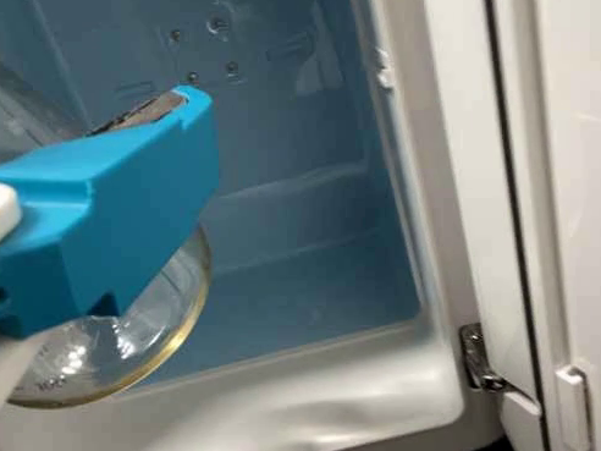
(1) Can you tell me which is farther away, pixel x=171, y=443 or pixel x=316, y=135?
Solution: pixel x=316, y=135
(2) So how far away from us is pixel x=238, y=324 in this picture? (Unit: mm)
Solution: 374 mm
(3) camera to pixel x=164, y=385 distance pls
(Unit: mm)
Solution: 339 mm
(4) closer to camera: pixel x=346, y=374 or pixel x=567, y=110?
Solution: pixel x=567, y=110
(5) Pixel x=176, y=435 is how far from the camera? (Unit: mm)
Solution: 298 mm
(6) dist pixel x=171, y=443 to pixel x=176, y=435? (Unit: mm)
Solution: 5 mm
